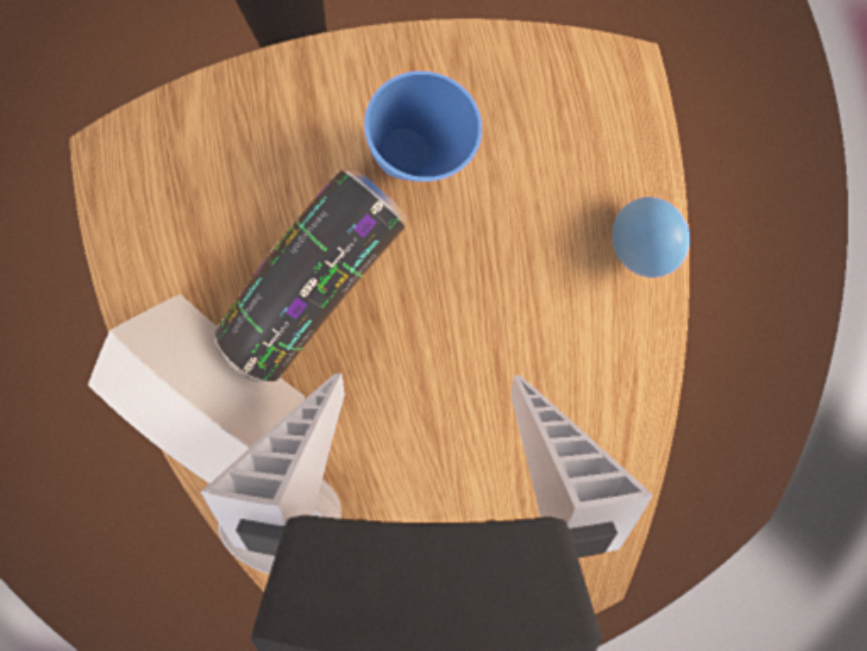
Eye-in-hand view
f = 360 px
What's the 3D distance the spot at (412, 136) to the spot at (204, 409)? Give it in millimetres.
208 millimetres
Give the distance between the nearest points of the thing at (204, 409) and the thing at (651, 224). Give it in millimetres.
261 millimetres
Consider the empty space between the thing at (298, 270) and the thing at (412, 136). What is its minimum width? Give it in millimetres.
9 millimetres
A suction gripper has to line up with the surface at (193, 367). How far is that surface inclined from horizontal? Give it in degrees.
90°
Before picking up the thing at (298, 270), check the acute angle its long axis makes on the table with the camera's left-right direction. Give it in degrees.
47°
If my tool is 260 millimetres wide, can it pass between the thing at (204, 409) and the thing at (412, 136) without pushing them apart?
No
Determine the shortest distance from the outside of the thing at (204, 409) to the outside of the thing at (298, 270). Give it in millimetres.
8 millimetres
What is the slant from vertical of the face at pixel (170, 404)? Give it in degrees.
90°
